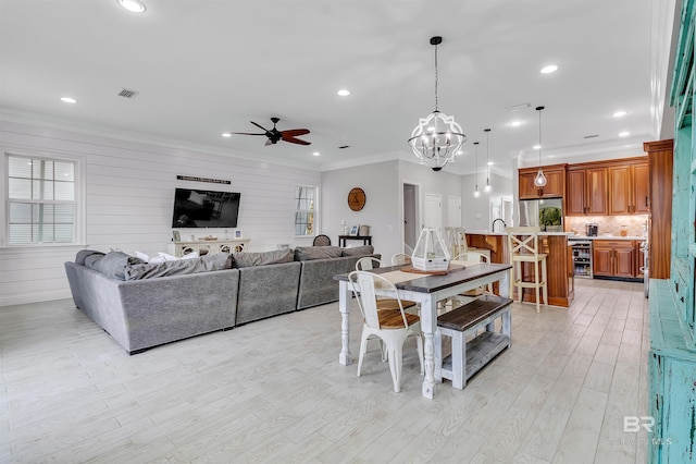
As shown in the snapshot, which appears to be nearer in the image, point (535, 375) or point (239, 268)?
point (535, 375)

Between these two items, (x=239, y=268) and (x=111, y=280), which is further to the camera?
(x=239, y=268)

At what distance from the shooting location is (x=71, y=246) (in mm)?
5383

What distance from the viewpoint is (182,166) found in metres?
6.59

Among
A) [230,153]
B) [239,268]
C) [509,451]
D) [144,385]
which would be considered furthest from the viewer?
[230,153]

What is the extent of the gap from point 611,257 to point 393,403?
261 inches

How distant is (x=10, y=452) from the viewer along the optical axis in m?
1.81

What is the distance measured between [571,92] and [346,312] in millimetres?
3969

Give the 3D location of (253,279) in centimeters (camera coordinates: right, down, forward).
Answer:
(-109, 55, 389)

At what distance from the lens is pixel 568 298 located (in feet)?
15.5

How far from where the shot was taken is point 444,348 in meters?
3.24

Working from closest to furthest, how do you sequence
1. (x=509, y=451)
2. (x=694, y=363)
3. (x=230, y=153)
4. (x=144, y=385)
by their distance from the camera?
(x=694, y=363), (x=509, y=451), (x=144, y=385), (x=230, y=153)

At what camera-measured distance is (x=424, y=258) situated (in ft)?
9.84

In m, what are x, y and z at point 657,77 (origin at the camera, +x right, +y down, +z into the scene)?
(2.83, -1.41, 3.07)

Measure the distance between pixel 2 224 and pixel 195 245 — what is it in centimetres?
267

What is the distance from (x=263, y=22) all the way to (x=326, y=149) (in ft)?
14.9

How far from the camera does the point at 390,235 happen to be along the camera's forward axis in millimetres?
7582

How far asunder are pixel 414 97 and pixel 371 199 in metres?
3.66

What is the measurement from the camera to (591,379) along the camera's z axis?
257 centimetres

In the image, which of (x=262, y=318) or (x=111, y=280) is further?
(x=262, y=318)

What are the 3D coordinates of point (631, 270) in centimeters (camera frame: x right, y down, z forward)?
(544, 74, 644)

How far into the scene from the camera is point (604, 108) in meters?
4.79

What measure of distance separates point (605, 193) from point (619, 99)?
3051 millimetres
